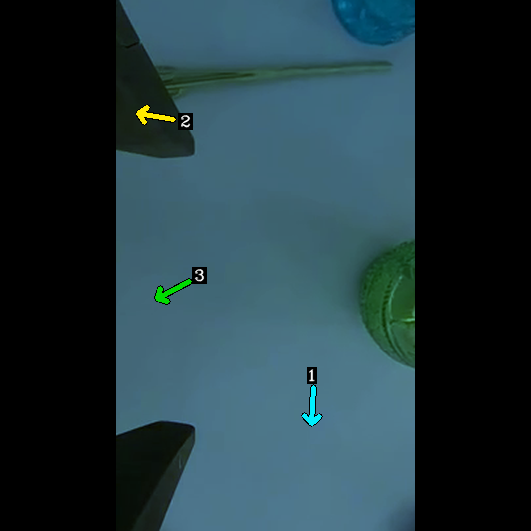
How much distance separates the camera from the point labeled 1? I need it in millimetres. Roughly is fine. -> 291
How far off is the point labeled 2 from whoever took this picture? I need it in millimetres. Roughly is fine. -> 80
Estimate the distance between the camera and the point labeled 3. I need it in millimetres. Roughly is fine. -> 254
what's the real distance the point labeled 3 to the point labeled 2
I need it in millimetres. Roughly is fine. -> 185
